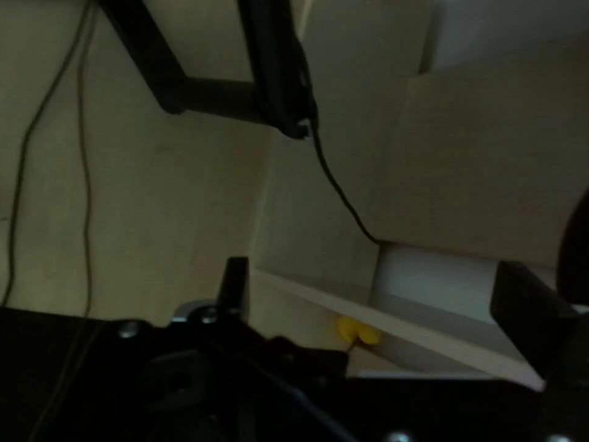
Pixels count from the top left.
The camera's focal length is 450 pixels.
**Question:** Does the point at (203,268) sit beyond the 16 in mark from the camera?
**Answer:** Yes.

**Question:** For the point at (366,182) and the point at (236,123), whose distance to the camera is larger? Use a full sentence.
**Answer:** Out of the point at (366,182) and the point at (236,123), the one further from the camera is the point at (366,182).

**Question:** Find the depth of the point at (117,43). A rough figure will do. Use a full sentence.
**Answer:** The point at (117,43) is at a depth of 23 in.

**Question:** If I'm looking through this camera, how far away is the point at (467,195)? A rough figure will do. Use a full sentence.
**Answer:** The point at (467,195) appears at a camera distance of 26 in.

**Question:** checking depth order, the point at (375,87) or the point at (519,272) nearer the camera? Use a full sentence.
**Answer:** From the camera's viewpoint, the closer of the point at (375,87) and the point at (519,272) is the point at (519,272).

